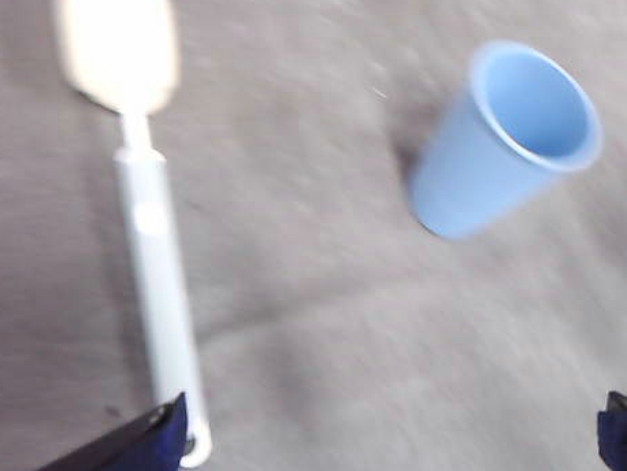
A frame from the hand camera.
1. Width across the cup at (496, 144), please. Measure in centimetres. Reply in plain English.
The width of the cup at (496, 144) is 7.5 centimeters.
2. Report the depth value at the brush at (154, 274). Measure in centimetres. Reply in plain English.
Looking through the camera, the brush at (154, 274) is about 30.7 centimeters away.
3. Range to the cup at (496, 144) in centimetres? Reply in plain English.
The z-distance from the camera to the cup at (496, 144) is 33.5 centimeters.
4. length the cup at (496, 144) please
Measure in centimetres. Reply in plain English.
The span of the cup at (496, 144) along its longest direction is 11.7 centimeters.
